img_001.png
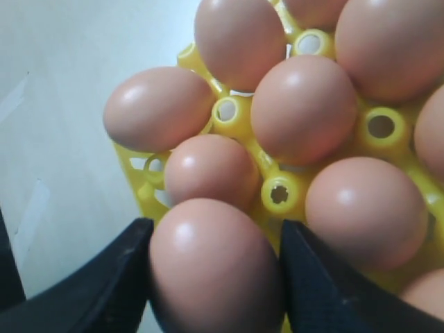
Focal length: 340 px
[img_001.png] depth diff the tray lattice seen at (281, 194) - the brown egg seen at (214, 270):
2.2 inches
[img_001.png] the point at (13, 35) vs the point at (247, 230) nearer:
the point at (247, 230)
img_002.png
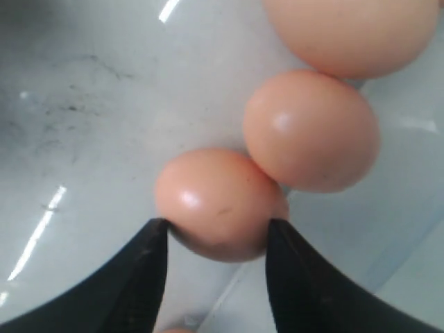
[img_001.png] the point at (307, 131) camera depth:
5.1 inches
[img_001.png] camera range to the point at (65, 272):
9.8 inches
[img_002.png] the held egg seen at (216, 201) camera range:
4.4 inches
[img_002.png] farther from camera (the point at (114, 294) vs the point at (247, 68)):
the point at (247, 68)
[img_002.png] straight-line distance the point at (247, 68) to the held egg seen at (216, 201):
2.2 inches
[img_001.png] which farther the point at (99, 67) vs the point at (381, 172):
the point at (99, 67)
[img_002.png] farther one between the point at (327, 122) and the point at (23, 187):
the point at (23, 187)
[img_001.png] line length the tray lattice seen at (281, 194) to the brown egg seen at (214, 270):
2.5 inches
